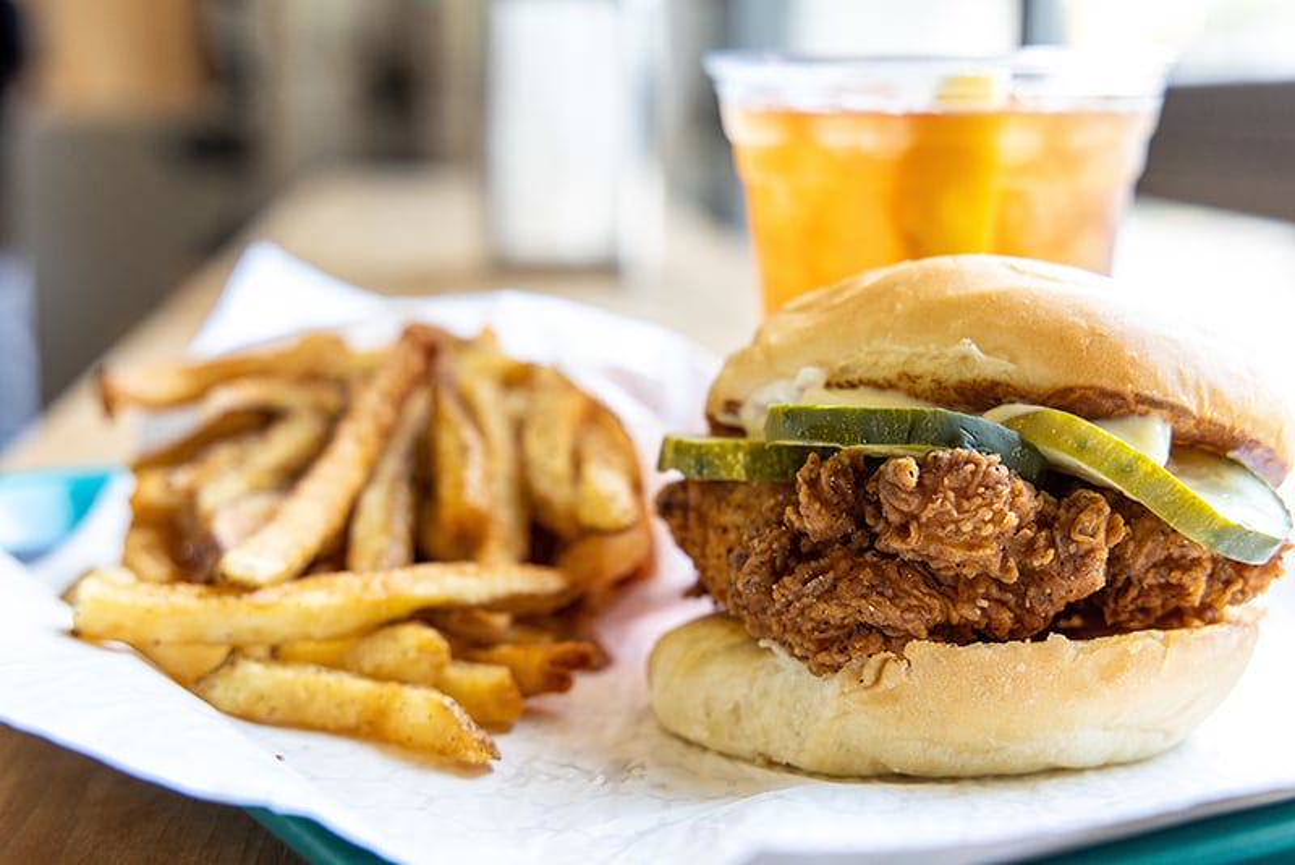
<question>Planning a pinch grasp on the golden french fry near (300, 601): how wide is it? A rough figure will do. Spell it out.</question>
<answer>one centimetre</answer>
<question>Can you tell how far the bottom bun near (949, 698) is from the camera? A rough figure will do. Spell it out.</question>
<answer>thirty-eight centimetres</answer>
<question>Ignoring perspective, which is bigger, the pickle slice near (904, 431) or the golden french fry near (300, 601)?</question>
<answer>the golden french fry</answer>
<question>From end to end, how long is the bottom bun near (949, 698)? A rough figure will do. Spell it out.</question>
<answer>ten centimetres</answer>
